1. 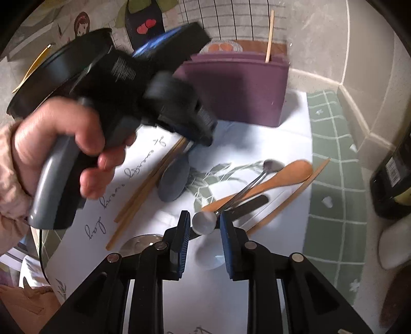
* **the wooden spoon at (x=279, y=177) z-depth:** 0.176 metres
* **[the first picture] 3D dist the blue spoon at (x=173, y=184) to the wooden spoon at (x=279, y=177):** 0.130 metres
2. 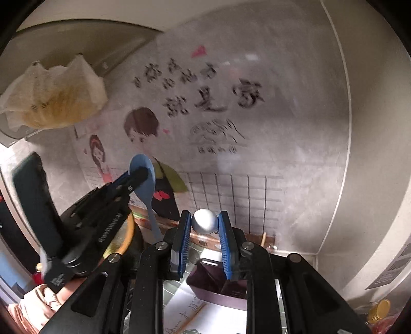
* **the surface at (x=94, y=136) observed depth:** 0.605 metres
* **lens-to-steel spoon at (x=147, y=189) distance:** 0.201 metres
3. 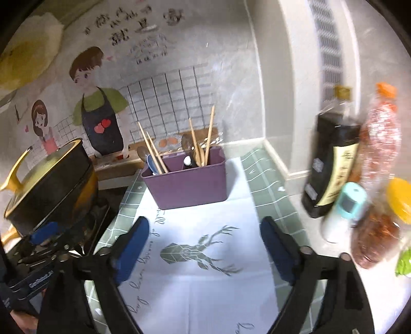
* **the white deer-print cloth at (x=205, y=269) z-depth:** 0.246 metres
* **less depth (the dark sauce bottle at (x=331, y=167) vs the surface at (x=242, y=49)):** the dark sauce bottle at (x=331, y=167)
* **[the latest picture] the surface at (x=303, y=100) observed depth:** 0.230 metres
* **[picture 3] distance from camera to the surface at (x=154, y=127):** 0.469 metres
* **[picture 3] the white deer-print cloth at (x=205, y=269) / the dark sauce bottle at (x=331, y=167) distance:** 0.281 metres
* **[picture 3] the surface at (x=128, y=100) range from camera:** 0.412 metres
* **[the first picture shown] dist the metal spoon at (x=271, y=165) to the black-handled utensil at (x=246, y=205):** 0.065 metres
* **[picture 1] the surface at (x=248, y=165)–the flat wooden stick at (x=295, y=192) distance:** 0.069 metres
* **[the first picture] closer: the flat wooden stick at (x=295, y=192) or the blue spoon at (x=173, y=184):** the flat wooden stick
